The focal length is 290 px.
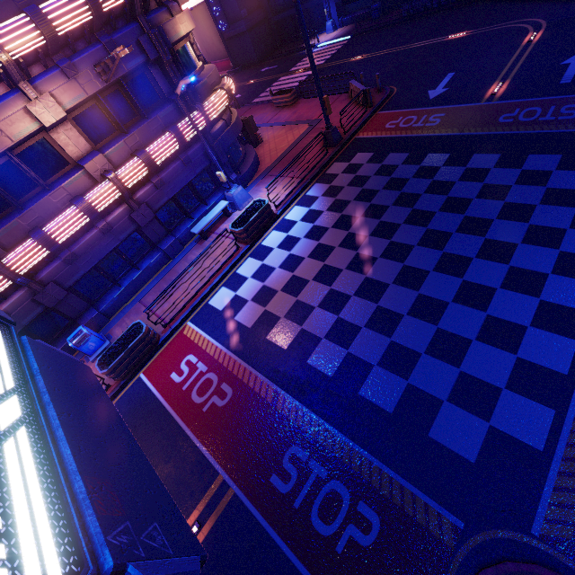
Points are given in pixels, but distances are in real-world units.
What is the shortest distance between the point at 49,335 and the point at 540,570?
56.1ft

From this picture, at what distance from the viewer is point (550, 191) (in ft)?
30.8

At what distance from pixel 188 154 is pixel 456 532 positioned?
16.4 m

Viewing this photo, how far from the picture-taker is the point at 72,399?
233cm

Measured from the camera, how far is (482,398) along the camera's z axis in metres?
6.63

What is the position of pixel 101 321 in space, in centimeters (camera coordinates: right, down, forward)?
(-874, 158, 1348)

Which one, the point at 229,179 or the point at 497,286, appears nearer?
the point at 497,286

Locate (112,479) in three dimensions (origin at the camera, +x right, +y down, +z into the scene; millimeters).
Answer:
(-1084, 1190, 1784)

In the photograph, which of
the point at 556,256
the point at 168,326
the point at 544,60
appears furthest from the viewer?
the point at 544,60

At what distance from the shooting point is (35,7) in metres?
8.73

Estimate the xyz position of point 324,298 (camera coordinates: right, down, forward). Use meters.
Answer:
(1.31, 0.39, 10.10)

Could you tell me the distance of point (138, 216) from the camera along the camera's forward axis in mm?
13305

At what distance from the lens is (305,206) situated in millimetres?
14016

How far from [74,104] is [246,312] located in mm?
9995

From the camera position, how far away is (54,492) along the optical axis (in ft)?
4.81

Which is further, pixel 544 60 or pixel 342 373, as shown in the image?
pixel 544 60

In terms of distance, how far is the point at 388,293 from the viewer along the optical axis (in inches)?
365

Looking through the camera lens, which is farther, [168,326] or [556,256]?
[168,326]

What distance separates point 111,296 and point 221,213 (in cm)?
704

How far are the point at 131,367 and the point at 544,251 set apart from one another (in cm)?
1426

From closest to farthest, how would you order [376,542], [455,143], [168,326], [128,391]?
[376,542] → [128,391] → [168,326] → [455,143]

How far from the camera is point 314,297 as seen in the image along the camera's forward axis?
33.8ft

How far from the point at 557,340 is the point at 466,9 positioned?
28.8 meters
